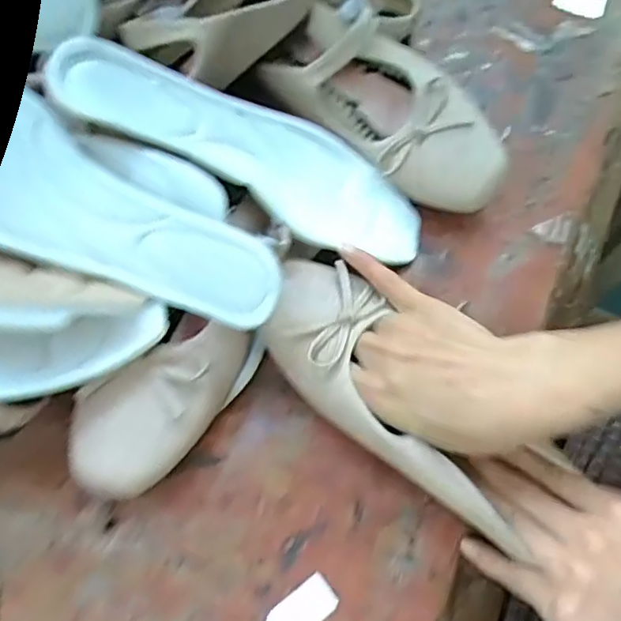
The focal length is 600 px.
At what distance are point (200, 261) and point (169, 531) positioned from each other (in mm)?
158

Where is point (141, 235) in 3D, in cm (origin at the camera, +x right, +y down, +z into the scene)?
(-9.2, -4.1, 32.5)

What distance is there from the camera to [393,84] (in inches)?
17.33

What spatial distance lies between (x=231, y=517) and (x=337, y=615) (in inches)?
3.20

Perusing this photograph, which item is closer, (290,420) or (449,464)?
(449,464)

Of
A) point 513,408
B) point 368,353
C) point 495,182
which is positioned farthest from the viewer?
point 495,182

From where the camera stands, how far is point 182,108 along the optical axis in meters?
0.34

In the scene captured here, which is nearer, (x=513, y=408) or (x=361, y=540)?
(x=513, y=408)

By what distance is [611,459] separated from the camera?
1.321 feet

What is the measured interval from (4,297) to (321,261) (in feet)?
0.60

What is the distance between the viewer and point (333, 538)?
350 millimetres

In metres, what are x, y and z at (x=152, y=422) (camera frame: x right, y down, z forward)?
(-0.086, 0.061, 0.325)

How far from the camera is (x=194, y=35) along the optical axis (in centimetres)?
34.8

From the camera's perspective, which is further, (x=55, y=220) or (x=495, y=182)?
(x=495, y=182)

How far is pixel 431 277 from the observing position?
16.25 inches

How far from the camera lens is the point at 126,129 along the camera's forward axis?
326 millimetres

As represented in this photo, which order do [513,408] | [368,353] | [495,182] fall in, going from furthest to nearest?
1. [495,182]
2. [368,353]
3. [513,408]

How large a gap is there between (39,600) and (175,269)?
0.685 feet

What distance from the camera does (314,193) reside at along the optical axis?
1.276 ft

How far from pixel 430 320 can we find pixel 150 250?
0.528 ft

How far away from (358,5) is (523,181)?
0.17m

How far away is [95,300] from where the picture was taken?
0.31 m

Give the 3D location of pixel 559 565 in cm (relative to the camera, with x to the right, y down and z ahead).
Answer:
(12.5, 12.8, 30.0)
